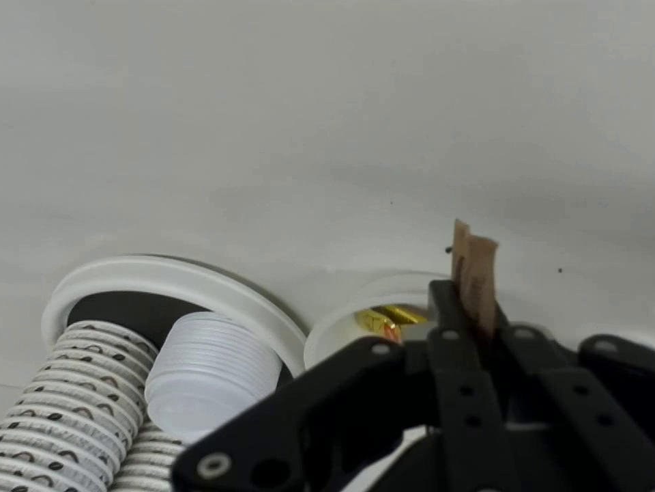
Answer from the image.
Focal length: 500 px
**Question:** What is the range offset of the surface at x=87, y=179 behind the brown sachet @ x=479, y=272 (millimeters)?
**Answer:** 213

**Question:** What's the range from the camera to the surface at x=411, y=239 (millimeters)?
**Answer:** 333

**Question:** Distance of the surface at x=99, y=451 from the lens (millimeters)?
**Answer:** 360

**Question:** Guess how far the surface at x=79, y=208 is from the lens. Use millimeters.
**Answer:** 370

**Question:** Please tell me the depth of the surface at x=278, y=365 as seen from the camera. Use millimeters.
**Answer:** 395

**Question:** Camera-wise, the surface at x=550, y=130 or the surface at x=555, y=243, which is closer?
**Answer:** surface at x=550, y=130

**Question:** In three-dimensional space, how far apart are the brown sachet @ x=479, y=272 and the surface at x=278, y=365 (millimeters)?
**Answer:** 281

